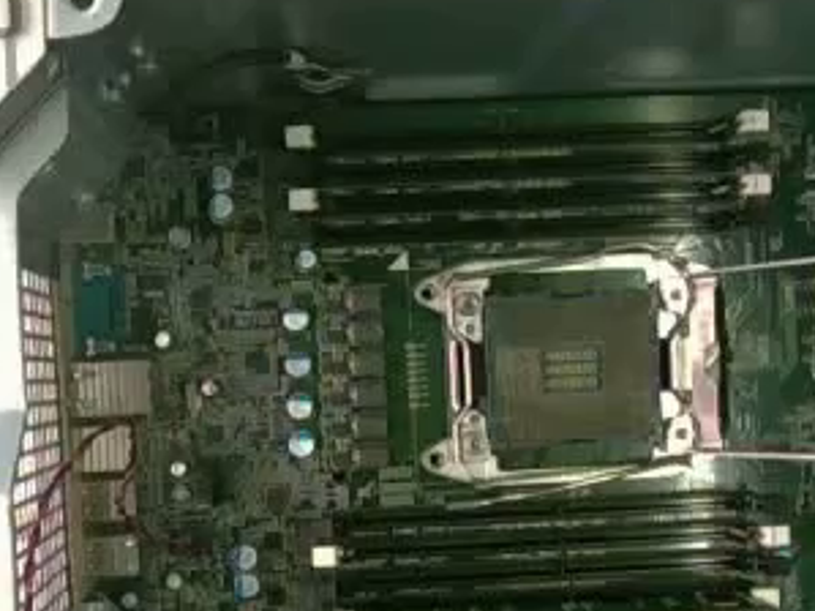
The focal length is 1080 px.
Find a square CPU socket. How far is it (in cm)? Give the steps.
Pixel: (571, 339)
Endpoints: (572, 274), (572, 465)
Apparent span = 465 - 274 = 191 px
Physical span: about 6.4 cm
Distance from the camera = focal length * physical span / apparent span = 1080 * 6.4 / 191 = 36.2 cm
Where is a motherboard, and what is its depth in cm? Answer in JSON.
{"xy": [541, 424], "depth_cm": 36.0}
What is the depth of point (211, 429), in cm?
35.8
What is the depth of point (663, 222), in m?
0.36
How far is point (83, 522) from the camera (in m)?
0.34
